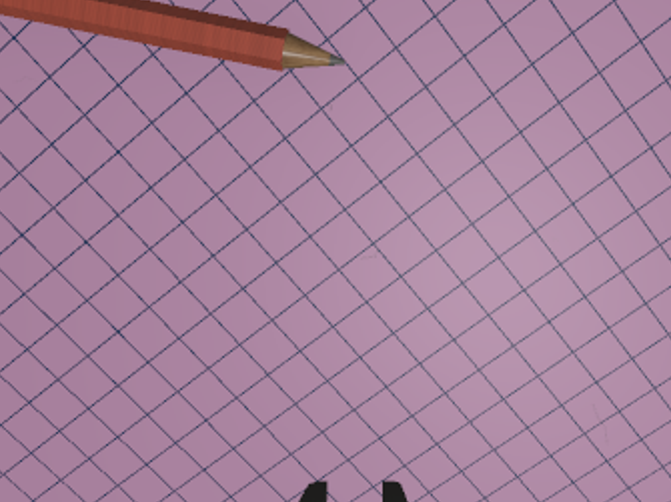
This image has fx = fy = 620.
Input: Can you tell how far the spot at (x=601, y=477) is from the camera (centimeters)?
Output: Roughly 17.6 centimeters.
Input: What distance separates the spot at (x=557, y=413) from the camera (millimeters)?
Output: Close to 171 millimeters.
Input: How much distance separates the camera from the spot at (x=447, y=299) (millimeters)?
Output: Estimated at 162 millimeters.
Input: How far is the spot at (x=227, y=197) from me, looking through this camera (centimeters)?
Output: That's 15.9 centimeters.
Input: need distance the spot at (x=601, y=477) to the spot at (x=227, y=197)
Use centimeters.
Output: Roughly 13.2 centimeters in a straight line.
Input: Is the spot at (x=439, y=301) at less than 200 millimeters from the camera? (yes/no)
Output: yes
